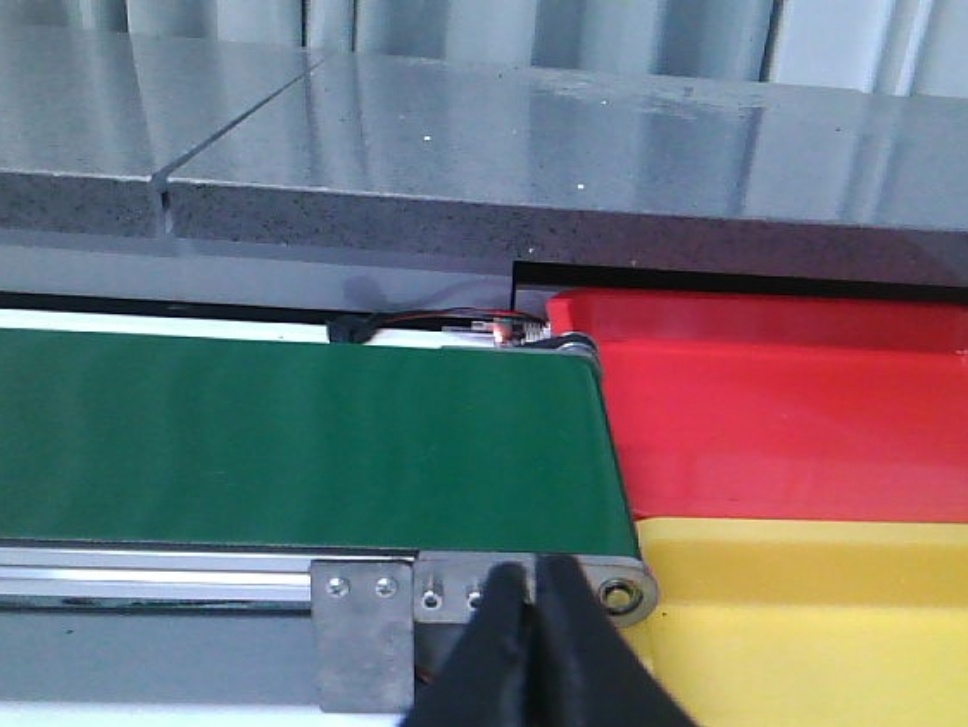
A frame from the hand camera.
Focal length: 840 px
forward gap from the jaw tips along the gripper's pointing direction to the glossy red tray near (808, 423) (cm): 37.7
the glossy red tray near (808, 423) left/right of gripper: right
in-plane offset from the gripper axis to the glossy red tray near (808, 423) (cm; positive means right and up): [17.0, -12.7]
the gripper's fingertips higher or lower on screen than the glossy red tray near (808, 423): lower
